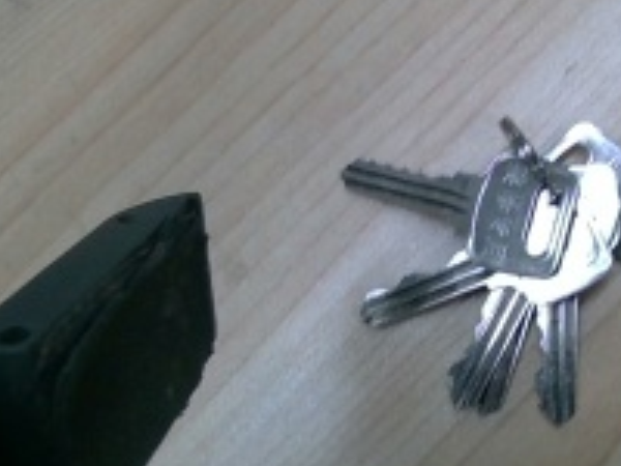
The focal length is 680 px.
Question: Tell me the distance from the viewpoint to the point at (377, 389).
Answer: approximately 14cm

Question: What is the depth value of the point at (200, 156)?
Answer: approximately 16cm

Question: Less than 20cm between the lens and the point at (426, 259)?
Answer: yes

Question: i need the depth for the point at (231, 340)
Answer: approximately 15cm

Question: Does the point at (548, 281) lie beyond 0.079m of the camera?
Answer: yes

